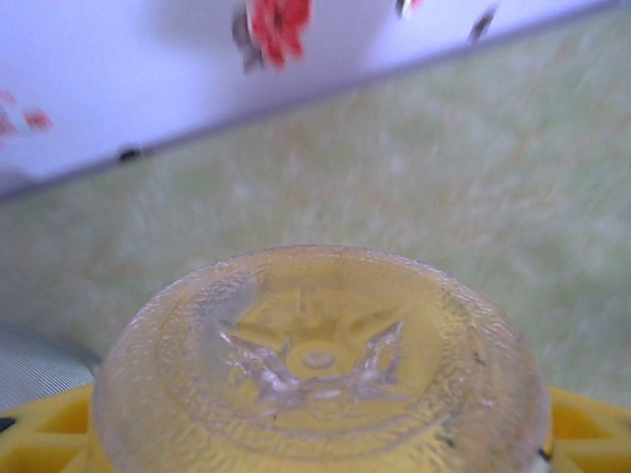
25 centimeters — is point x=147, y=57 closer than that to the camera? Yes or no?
no
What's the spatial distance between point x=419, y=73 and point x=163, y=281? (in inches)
16.1 inches
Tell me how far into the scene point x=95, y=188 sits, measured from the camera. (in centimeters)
43.9 centimeters
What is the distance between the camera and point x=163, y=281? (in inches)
15.7 inches
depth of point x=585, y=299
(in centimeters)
39.8 centimeters
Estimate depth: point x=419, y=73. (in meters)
0.507 meters
